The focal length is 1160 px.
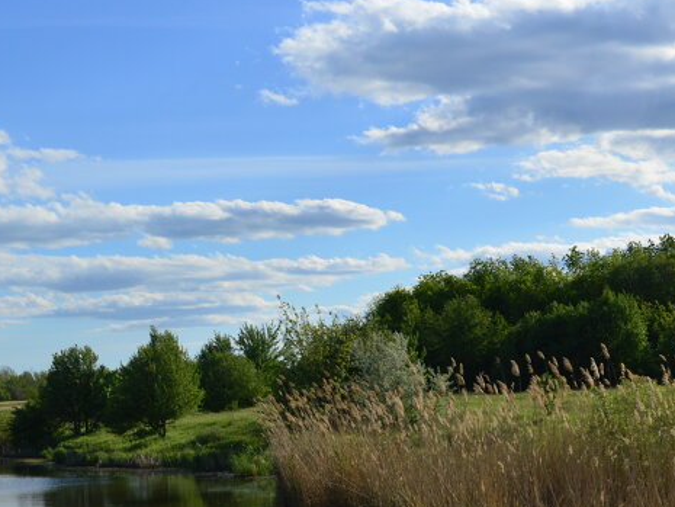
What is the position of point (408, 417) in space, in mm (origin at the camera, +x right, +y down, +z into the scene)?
(1305, 3105, 22135)

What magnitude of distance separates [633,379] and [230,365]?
130ft

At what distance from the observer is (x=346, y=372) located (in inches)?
1119

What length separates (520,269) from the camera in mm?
68008

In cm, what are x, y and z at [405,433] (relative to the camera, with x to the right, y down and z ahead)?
(99, 270, 1755)

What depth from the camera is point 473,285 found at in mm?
60299

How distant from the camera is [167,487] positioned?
31.6 meters

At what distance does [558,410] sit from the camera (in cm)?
1372

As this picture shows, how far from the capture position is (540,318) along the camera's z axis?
150 ft

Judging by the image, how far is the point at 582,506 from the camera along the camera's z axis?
11.8m

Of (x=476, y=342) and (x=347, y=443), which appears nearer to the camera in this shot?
(x=347, y=443)

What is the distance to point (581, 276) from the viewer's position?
53451 millimetres

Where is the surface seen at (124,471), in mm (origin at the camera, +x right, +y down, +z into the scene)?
(-7347, 7540, 39238)

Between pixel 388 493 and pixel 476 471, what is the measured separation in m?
3.93

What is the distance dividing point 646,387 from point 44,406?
43.5 metres

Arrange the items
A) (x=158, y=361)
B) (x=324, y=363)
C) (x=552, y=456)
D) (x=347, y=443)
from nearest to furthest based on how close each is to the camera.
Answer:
1. (x=552, y=456)
2. (x=347, y=443)
3. (x=324, y=363)
4. (x=158, y=361)

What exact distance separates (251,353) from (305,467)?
129 feet

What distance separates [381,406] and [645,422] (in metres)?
6.99

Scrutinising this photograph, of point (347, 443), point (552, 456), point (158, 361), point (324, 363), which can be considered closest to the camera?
point (552, 456)

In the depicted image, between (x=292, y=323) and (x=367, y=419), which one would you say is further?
(x=292, y=323)

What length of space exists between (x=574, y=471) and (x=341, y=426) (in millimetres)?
9700

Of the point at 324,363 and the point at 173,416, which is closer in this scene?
the point at 324,363

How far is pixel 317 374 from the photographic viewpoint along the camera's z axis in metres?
31.5
